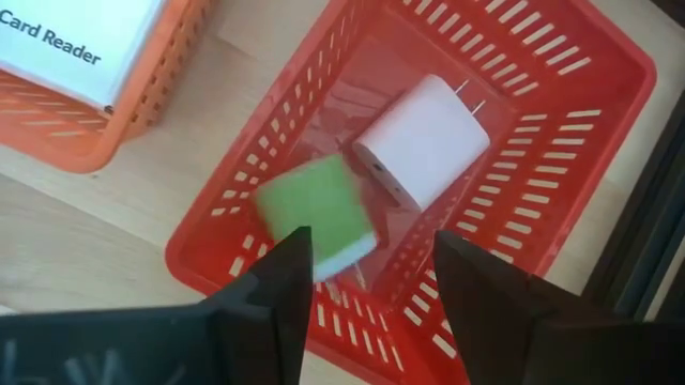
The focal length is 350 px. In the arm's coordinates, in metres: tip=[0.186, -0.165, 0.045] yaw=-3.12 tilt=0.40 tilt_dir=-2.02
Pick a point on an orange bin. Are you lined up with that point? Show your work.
Orange bin: at (70, 134)
Going straight down, the gripper lands at: (356, 237)
Error right in the picture ≈ -0.089 m
Error up in the picture ≈ 0.034 m
Picture right, in the arm's axes = (cos(yaw), sin(yaw)) = (cos(-3.12), sin(-3.12)) = (-1.000, -0.022)
Picture up, in the arm's axes = (-sin(yaw), cos(yaw)) = (0.022, -1.000)
Move = error right * picture right + error up * picture up = -0.089 * (-1.000, -0.022) + 0.034 * (0.022, -1.000) = (0.090, -0.032) m
New position = tip + move = (0.186, -0.165) + (0.090, -0.032) = (0.276, -0.197) m
Distance to move = sqrt(0.090^2 + (-0.032)^2) = 0.096 m
Lined up (within 0.02 m)? 0.096 >= 0.02, so no
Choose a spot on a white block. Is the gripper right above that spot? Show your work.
White block: at (426, 139)
Going straight down, the gripper lands at: (356, 237)
Error right in the picture ≈ 0.031 m
Error up in the picture ≈ 0.039 m
Picture right, in the arm's axes = (cos(yaw), sin(yaw)) = (cos(-3.12), sin(-3.12)) = (-1.000, -0.022)
Picture up, in the arm's axes = (-sin(yaw), cos(yaw)) = (0.022, -1.000)
Move = error right * picture right + error up * picture up = 0.031 * (-1.000, -0.022) + 0.039 * (0.022, -1.000) = (-0.030, -0.040) m
New position = tip + move = (0.186, -0.165) + (-0.030, -0.040) = (0.156, -0.205) m
Distance to move = sqrt((-0.030)^2 + (-0.040)^2) = 0.050 m
Lined up (within 0.02 m)? 0.050 >= 0.02, so no
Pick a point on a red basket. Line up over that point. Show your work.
Red basket: at (550, 74)
Going straight down, the gripper lands at: (356, 237)
Error right in the picture ≈ 0.090 m
Error up in the picture ≈ 0.071 m
Picture right, in the arm's axes = (cos(yaw), sin(yaw)) = (cos(-3.12), sin(-3.12)) = (-1.000, -0.022)
Picture up, in the arm's axes = (-sin(yaw), cos(yaw)) = (0.022, -1.000)
Move = error right * picture right + error up * picture up = 0.090 * (-1.000, -0.022) + 0.071 * (0.022, -1.000) = (-0.088, -0.073) m
New position = tip + move = (0.186, -0.165) + (-0.088, -0.073) = (0.098, -0.238) m
Distance to move = sqrt((-0.088)^2 + (-0.073)^2) = 0.114 m
Lined up before the move (within 0.02 m)? 0.114 >= 0.02, so no
